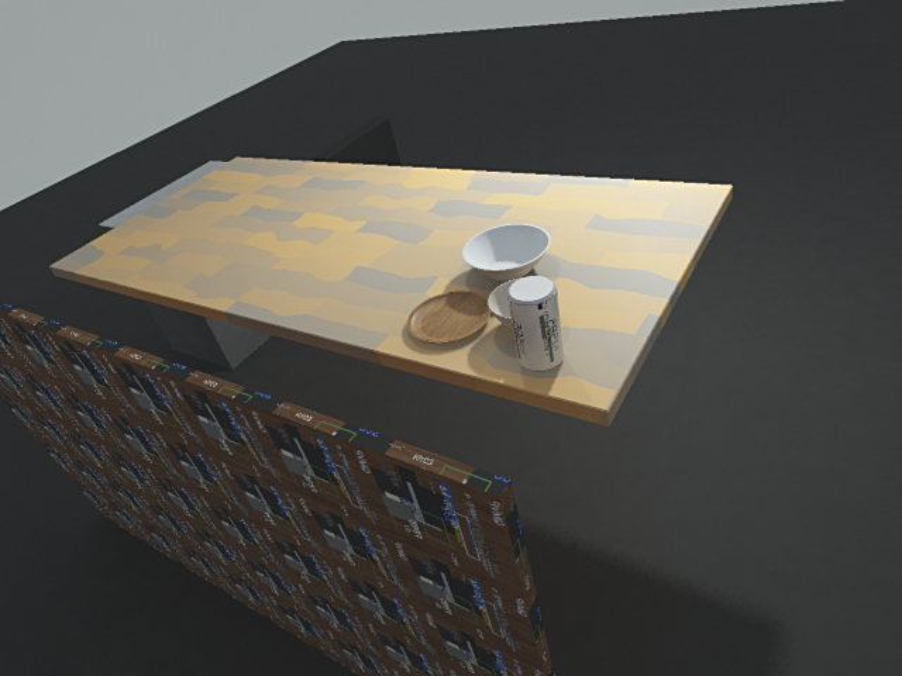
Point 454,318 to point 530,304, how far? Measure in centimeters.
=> roughly 23.3 centimeters
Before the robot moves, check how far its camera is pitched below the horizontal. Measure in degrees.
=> roughly 37°
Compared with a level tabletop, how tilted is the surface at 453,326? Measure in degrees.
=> roughly 0°
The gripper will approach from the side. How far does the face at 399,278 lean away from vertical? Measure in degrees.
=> roughly 90°
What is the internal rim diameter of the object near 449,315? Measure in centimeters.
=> roughly 12.9 centimeters
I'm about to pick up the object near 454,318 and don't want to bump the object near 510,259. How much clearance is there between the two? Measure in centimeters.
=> roughly 3.7 centimeters
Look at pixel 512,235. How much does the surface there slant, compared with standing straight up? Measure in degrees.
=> roughly 39°
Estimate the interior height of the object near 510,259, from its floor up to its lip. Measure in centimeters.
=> roughly 4.5 centimeters
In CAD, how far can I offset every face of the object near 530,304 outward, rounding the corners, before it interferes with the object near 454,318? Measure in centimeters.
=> roughly 8.4 centimeters
